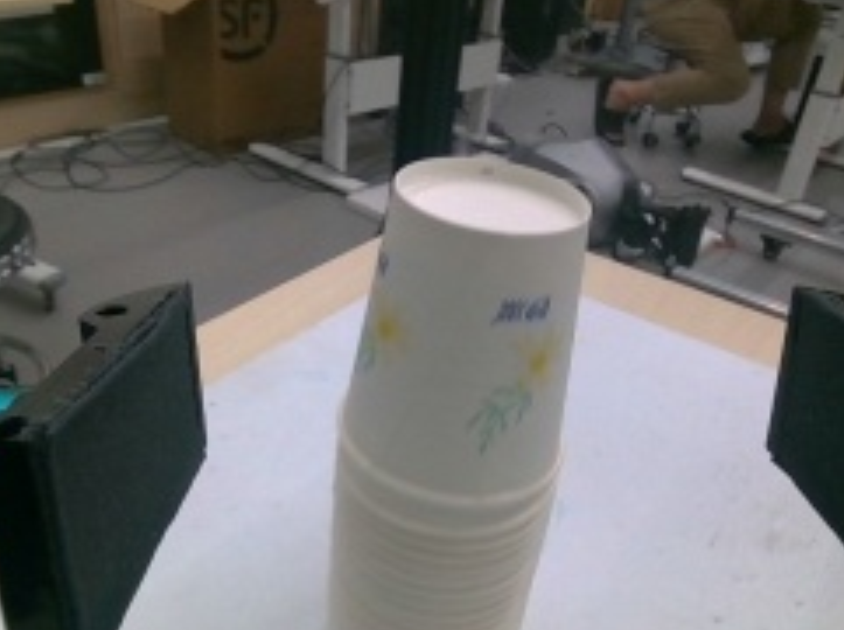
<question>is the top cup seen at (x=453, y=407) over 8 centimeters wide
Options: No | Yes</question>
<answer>No</answer>
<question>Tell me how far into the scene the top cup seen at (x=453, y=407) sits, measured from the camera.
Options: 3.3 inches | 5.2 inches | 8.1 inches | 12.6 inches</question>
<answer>8.1 inches</answer>
